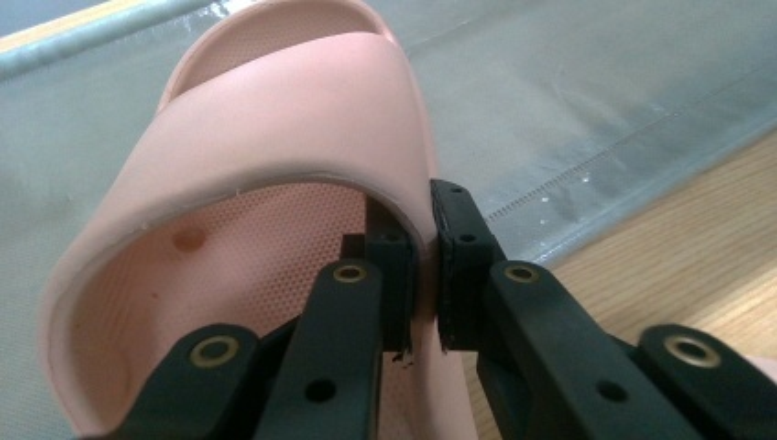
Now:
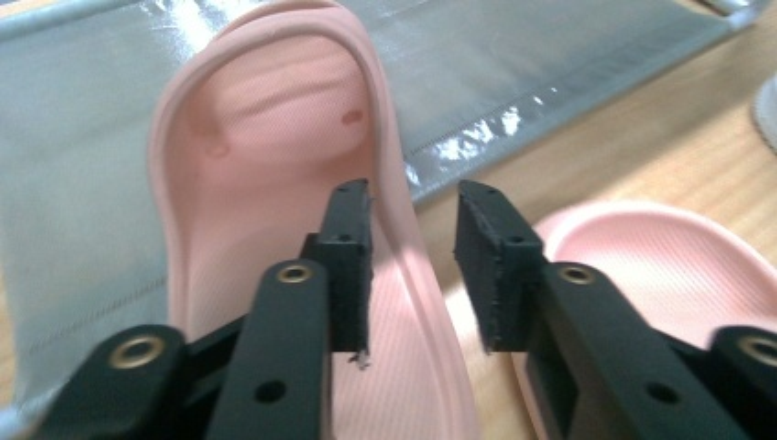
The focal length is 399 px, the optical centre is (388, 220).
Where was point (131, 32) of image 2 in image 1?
[122, 71]
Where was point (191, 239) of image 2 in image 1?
hidden
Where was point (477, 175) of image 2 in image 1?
hidden
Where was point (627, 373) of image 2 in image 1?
on the gripper
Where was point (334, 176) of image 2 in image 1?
hidden
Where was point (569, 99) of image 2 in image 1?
[663, 163]
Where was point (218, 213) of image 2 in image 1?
hidden
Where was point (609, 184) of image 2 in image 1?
[725, 291]
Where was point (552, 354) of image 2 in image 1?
on the gripper
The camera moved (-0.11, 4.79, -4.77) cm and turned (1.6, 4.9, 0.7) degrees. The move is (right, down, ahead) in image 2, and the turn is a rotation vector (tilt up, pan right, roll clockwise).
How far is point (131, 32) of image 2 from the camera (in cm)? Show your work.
In image 1: (122, 71)
Lens distortion: small
Without the rotation = (122, 71) rotated by (-1.6, -4.9, -0.7) degrees = (71, 78)
Disparity in x = 71 - 131 = -60 px
Pixels from centre = 71 - 388 = -317 px
Depth = (focal length × move right - pixels from centre × move ahead) / disparity = (399 × (-0.11) - (-317) × (-4.77)) / (-60) = (-43.89 - 1512.09) / (-60) = -1555.98 / (-60) = 25.9 cm
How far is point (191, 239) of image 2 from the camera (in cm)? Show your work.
In image 1: hidden, so can't triangulate
Depth by eye ≈ 16.7 cm
